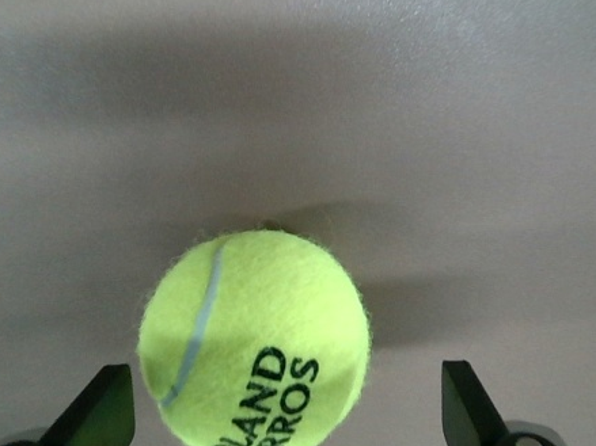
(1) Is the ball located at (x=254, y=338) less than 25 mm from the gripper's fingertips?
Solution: no
